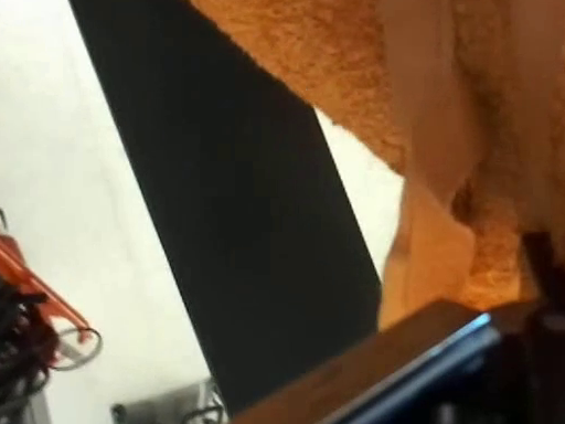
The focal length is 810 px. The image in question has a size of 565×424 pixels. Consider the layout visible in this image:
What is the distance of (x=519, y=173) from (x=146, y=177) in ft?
0.695

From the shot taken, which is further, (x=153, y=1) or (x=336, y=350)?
(x=153, y=1)

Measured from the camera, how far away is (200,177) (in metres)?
0.337

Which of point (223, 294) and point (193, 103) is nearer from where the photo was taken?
point (223, 294)

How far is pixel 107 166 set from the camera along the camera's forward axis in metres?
1.603

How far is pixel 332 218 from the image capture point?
33.2cm

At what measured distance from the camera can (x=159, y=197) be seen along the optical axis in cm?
33.3

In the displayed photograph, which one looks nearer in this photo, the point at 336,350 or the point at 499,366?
the point at 499,366

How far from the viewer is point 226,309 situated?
1.020 feet

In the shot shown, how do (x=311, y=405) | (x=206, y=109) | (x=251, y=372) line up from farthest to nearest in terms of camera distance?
(x=206, y=109) > (x=251, y=372) > (x=311, y=405)

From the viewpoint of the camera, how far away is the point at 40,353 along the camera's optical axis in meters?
1.106

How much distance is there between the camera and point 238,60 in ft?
1.189

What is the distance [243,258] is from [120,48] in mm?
111

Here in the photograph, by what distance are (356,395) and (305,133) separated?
25.2cm

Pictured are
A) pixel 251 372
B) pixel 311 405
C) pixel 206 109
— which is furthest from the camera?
pixel 206 109

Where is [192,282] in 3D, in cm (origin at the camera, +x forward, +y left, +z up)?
(31.6, 3.2, -2.6)

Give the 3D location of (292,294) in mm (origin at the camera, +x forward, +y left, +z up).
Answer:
(315, -5, -31)

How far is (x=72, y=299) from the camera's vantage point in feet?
6.470

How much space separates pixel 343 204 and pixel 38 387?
2.822 feet

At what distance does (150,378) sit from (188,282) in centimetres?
219.2

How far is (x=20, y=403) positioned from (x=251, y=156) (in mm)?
833

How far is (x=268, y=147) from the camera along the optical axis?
0.345 m

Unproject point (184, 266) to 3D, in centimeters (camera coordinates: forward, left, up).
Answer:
(31.9, 3.5, -2.1)
